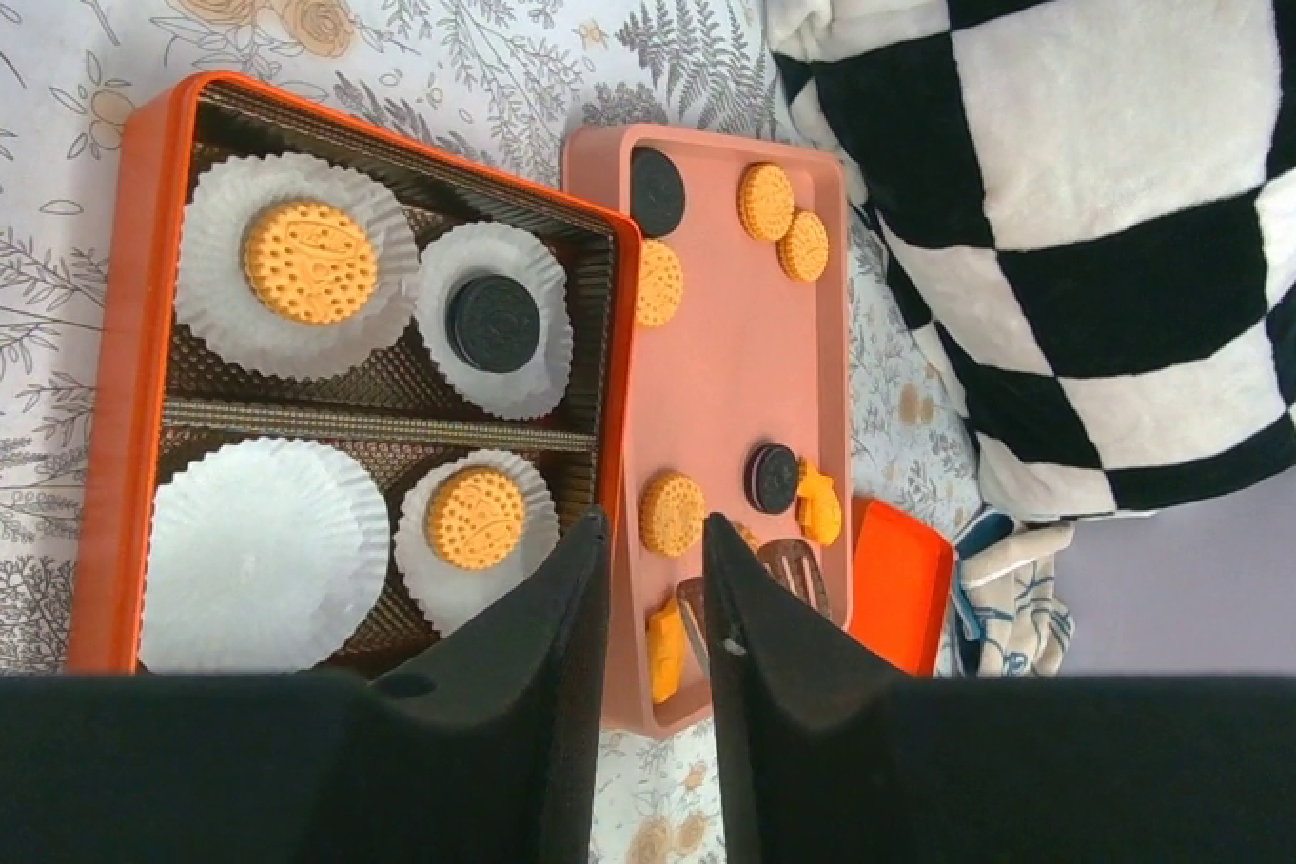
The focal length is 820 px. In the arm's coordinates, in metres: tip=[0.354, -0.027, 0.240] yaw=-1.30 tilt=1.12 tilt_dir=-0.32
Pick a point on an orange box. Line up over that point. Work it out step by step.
Orange box: pixel (181, 402)
Going straight down, the gripper lands at: (208, 457)
Gap right in the picture ≈ -0.018 m
Gap up in the picture ≈ 0.020 m
Picture right, in the arm's axes = (cos(yaw), sin(yaw)) = (cos(-1.30), sin(-1.30)) = (0.267, -0.964)
Picture up, in the arm's axes = (-sin(yaw), cos(yaw)) = (0.964, 0.267)
Move = gap right × picture right + gap up × picture up = -0.018 × (0.267, -0.964) + 0.020 × (0.964, 0.267) = (0.014, 0.023) m
Target = tip + move = (0.354, -0.027) + (0.014, 0.023) = (0.368, -0.004) m
Distance to move = √(0.014² + 0.023²) = 0.027 m
Already lined up (within 0.02 m)? 0.027 ≥ 0.02, so no
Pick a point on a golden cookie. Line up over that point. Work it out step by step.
Golden cookie: pixel (311, 250)
Going straight down, the gripper lands at: (208, 457)
Gap right in the picture ≈ 0.035 m
Gap up in the picture ≈ 0.077 m
Picture right, in the arm's axes = (cos(yaw), sin(yaw)) = (cos(-1.30), sin(-1.30)) = (0.267, -0.964)
Picture up, in the arm's axes = (-sin(yaw), cos(yaw)) = (0.964, 0.267)
Move = gap right × picture right + gap up × picture up = 0.035 × (0.267, -0.964) + 0.077 × (0.964, 0.267) = (0.084, -0.013) m
Target = tip + move = (0.354, -0.027) + (0.084, -0.013) = (0.438, -0.040) m
Distance to move = √(0.084² + (-0.013)²) = 0.085 m
Already lined up (within 0.02 m)? 0.085 ≥ 0.02, so no
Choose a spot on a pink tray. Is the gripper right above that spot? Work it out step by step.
Pink tray: pixel (741, 379)
Going straight down, the gripper lands at: (208, 457)
Gap right in the picture ≈ 0.317 m
Gap up in the picture ≈ 0.034 m
Picture right, in the arm's axes = (cos(yaw), sin(yaw)) = (cos(-1.30), sin(-1.30)) = (0.267, -0.964)
Picture up, in the arm's axes = (-sin(yaw), cos(yaw)) = (0.964, 0.267)
Move = gap right × picture right + gap up × picture up = 0.317 × (0.267, -0.964) + 0.034 × (0.964, 0.267) = (0.117, -0.297) m
Target = tip + move = (0.354, -0.027) + (0.117, -0.297) = (0.471, -0.324) m
Distance to move = √(0.117² + (-0.297)²) = 0.319 m
Lined up (within 0.02 m)? 0.319 ≥ 0.02, so no
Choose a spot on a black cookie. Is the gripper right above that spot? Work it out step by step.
Black cookie: pixel (495, 326)
Going straight down, the gripper lands at: (208, 457)
Gap right in the picture ≈ 0.123 m
Gap up in the picture ≈ 0.054 m
Picture right, in the arm's axes = (cos(yaw), sin(yaw)) = (cos(-1.30), sin(-1.30)) = (0.267, -0.964)
Picture up, in the arm's axes = (-sin(yaw), cos(yaw)) = (0.964, 0.267)
Move = gap right × picture right + gap up × picture up = 0.123 × (0.267, -0.964) + 0.054 × (0.964, 0.267) = (0.085, -0.104) m
Target = tip + move = (0.354, -0.027) + (0.085, -0.104) = (0.439, -0.131) m
Distance to move = √(0.085² + (-0.104)²) = 0.134 m
Lined up (within 0.02 m)? 0.134 ≥ 0.02, so no
